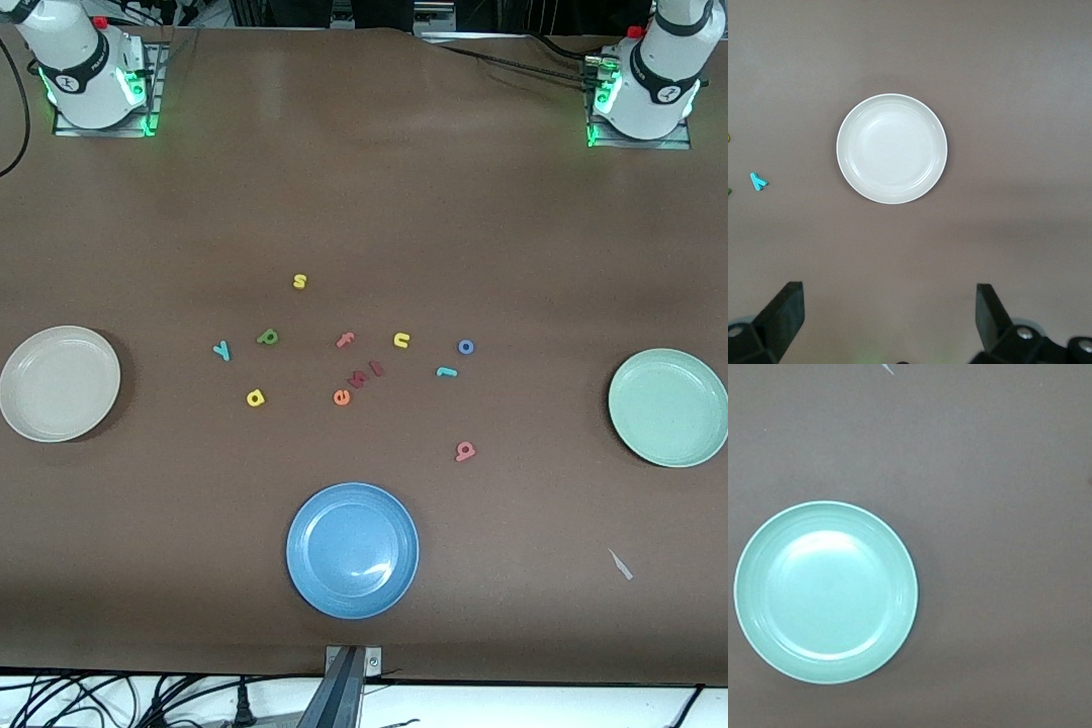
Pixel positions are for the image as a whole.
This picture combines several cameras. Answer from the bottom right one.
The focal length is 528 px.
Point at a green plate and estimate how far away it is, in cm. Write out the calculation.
Location: (827, 592)
Edges: (734, 592), (918, 592)
Apparent size = 918 - 734 = 184 px
Actual size ≈ 19.9 cm
Depth = focal length × actual size / apparent size = 528 × 19.9 / 184 = 57.1 cm
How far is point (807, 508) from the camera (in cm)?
55.9
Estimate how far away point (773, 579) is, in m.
0.584
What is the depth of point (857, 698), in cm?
60.7
